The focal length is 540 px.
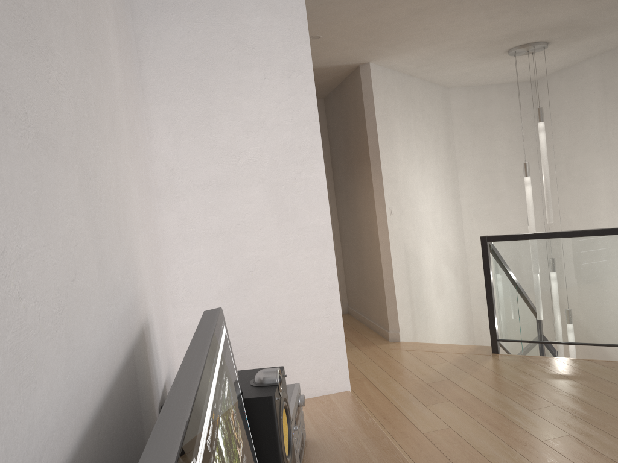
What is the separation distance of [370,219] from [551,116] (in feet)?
10.5

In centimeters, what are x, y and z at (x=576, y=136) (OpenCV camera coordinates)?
(324, -115, 650)

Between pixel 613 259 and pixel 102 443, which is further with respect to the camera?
pixel 613 259

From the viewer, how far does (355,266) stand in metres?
6.17

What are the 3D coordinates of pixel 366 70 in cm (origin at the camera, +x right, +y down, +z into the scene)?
(54, -153, 509)

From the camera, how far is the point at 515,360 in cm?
430

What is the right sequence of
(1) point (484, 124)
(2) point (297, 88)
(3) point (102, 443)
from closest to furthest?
1. (3) point (102, 443)
2. (2) point (297, 88)
3. (1) point (484, 124)

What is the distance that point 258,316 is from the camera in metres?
1.92

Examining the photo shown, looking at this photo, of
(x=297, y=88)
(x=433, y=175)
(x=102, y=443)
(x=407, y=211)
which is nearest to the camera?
(x=102, y=443)

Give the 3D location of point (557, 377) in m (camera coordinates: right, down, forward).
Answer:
(1.79, 1.05, 3.84)

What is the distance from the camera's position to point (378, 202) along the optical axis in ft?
17.0

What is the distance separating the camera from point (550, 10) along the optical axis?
4114 mm

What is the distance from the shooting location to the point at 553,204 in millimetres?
7076

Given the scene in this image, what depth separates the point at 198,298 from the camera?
6.16 ft

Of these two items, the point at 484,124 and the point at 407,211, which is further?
the point at 484,124

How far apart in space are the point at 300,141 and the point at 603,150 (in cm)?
540

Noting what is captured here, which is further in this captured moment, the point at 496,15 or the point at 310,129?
the point at 496,15

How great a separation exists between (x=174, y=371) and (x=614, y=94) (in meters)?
5.96

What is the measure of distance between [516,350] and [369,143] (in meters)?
2.43

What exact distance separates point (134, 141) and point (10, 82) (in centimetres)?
93

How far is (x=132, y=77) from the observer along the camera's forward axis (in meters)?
1.52

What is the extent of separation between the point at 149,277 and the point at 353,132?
4534 mm

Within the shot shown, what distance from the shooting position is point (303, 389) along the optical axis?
6.44ft
